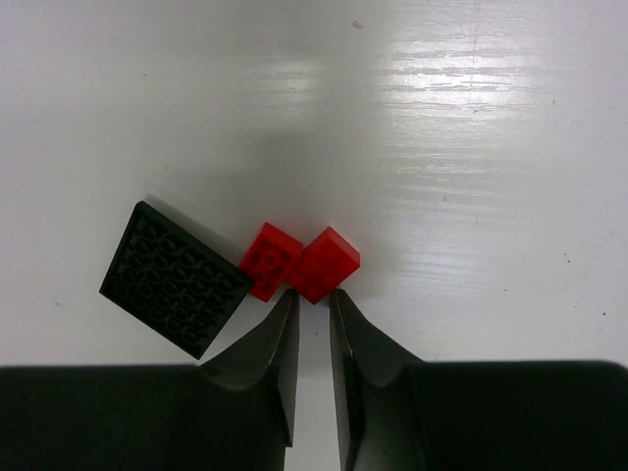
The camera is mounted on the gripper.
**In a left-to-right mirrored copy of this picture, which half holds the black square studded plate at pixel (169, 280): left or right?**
right

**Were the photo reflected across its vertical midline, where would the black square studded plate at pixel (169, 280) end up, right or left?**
right

